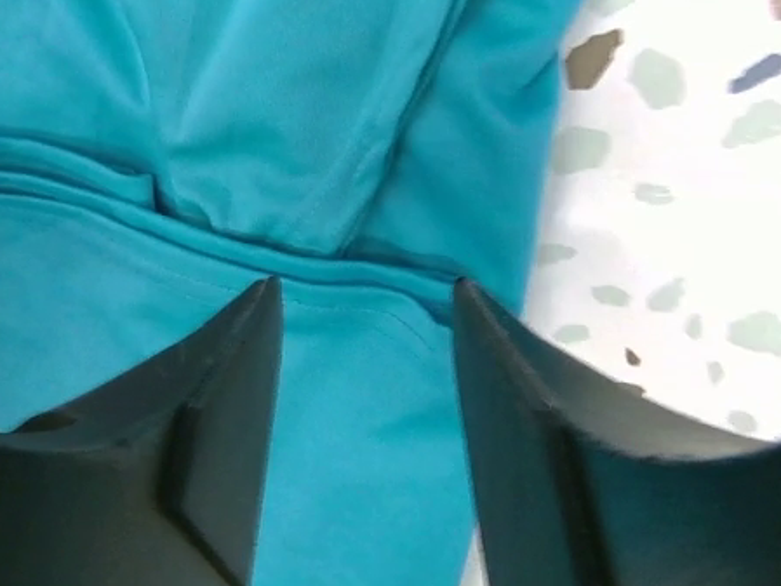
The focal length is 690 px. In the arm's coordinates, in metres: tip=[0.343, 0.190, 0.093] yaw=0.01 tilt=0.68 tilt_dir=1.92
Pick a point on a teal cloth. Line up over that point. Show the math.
Teal cloth: pixel (254, 19)
Going straight down, the gripper lands at: (428, 213)
Error right in the image: about -0.054 m
Error up in the image: about 0.061 m
Image right, in the arm's axes = (cos(yaw), sin(yaw)) = (cos(0.01), sin(0.01)) = (1.000, 0.010)
Image up, in the arm's axes = (-sin(yaw), cos(yaw)) = (-0.010, 1.000)
Move = error right * image right + error up * image up = -0.054 * (1.000, 0.010) + 0.061 * (-0.010, 1.000) = (-0.055, 0.060) m
New position = tip + move = (0.343, 0.190) + (-0.055, 0.060) = (0.288, 0.250) m
Distance to move = sqrt((-0.055)^2 + 0.060^2) = 0.081 m
Already lined up (within 0.02 m)? 0.081 >= 0.02, so no
